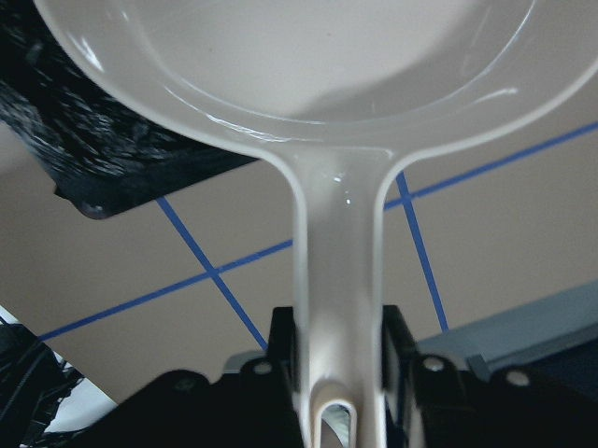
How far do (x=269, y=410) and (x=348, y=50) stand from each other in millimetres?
162

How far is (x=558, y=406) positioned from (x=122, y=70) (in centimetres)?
16.8

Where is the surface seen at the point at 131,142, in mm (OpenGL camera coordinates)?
(-131, 60, -326)

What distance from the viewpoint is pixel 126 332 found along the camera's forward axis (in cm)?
54.4

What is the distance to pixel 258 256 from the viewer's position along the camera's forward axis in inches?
19.68

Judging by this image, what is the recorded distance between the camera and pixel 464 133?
153 millimetres

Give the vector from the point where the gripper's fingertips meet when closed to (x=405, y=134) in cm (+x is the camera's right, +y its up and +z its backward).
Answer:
(2.7, 7.3, -1.2)

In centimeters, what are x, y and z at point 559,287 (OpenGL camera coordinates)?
(34.6, -9.0, -59.8)

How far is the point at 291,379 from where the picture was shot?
12.5 centimetres

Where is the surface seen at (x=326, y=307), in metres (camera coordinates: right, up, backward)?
(0.007, -0.028, -0.144)

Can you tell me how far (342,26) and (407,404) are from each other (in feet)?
0.516

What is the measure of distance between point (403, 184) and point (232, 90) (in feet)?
1.007

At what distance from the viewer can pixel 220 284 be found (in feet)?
1.696

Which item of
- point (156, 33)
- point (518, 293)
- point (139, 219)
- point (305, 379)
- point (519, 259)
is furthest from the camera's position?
point (518, 293)

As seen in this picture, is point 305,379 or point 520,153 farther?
point 520,153

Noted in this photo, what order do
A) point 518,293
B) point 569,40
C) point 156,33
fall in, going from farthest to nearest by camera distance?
point 518,293 > point 156,33 > point 569,40

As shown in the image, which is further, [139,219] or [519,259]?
[519,259]

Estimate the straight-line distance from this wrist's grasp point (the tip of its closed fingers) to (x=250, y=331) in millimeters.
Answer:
432

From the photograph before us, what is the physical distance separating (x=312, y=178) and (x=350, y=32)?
8.7 centimetres

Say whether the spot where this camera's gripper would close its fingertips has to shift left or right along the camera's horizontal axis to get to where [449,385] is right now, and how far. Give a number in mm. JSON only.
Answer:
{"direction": "right", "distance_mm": 21}

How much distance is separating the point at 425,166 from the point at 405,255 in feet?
0.393

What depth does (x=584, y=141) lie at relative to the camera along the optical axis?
0.469 m

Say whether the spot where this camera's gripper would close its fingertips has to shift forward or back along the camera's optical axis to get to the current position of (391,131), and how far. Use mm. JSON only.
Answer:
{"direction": "forward", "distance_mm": 22}

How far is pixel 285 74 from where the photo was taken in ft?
0.644

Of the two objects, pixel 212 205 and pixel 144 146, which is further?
pixel 212 205

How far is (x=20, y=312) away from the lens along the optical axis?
504mm

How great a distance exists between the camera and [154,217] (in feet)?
1.488
